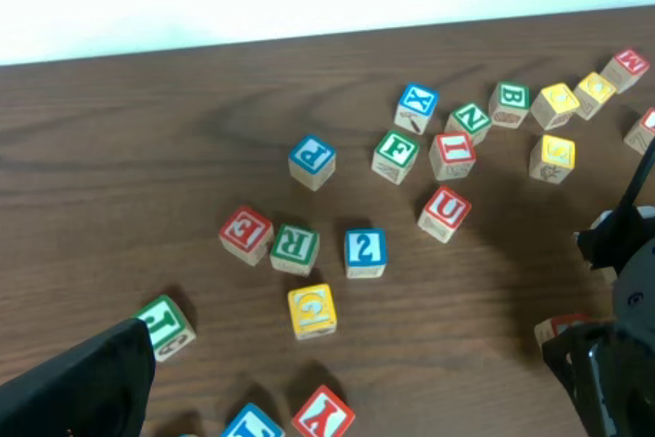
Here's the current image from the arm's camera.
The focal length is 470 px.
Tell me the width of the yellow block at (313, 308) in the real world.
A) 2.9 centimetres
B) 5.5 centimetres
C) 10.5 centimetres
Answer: A)
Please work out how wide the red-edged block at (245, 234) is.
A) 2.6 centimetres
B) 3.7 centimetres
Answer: B)
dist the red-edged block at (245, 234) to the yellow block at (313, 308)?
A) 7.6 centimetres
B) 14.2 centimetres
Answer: A)
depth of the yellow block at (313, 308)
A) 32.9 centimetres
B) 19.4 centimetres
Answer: A)
